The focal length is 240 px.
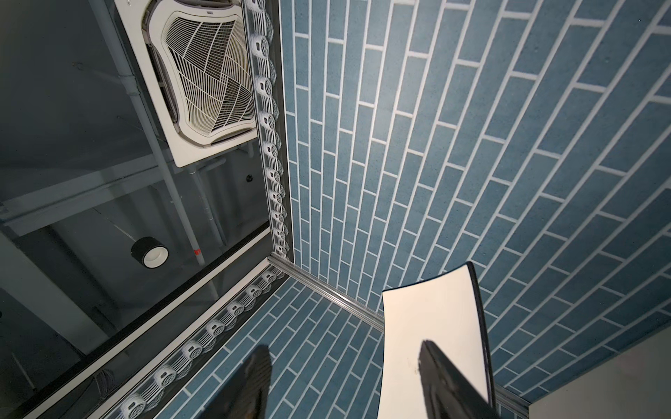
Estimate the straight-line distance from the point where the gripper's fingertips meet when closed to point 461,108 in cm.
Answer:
45.2

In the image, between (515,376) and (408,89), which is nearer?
(408,89)

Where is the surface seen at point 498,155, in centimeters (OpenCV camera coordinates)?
(28.2, -10.8, 42.4)

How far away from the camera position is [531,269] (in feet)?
1.613

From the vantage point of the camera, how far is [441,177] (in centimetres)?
49.3

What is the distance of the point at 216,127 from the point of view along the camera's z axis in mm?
1734

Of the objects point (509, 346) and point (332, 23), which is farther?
point (509, 346)

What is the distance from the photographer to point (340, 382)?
69.2 cm

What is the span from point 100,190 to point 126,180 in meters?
0.151

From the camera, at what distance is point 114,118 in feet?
4.937

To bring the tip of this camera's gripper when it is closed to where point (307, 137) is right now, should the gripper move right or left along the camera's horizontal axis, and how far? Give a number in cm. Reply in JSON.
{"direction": "left", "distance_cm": 8.6}

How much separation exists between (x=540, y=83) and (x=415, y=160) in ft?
0.712

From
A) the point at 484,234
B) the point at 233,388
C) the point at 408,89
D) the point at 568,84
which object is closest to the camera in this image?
the point at 233,388

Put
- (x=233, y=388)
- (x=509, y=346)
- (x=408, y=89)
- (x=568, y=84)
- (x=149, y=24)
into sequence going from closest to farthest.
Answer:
(x=233, y=388) < (x=568, y=84) < (x=408, y=89) < (x=509, y=346) < (x=149, y=24)

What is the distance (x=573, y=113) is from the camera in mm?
350

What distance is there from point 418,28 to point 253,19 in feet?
1.195

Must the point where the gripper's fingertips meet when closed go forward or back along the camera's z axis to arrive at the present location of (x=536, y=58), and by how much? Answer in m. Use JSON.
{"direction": "forward", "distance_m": 0.248}

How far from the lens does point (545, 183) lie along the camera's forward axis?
0.409 metres

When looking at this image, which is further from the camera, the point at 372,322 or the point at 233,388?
the point at 372,322

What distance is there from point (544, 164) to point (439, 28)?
10.71 inches

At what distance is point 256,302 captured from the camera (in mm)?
859

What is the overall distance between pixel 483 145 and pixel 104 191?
2.188 metres

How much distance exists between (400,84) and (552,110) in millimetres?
240

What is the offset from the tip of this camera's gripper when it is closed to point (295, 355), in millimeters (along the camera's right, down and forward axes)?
(-140, 346, 641)

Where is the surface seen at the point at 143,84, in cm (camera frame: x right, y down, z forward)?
(-114.0, -73.0, 136.5)

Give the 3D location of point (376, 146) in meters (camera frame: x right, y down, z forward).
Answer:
(0.080, -0.153, 0.532)

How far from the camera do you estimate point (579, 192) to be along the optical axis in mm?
391
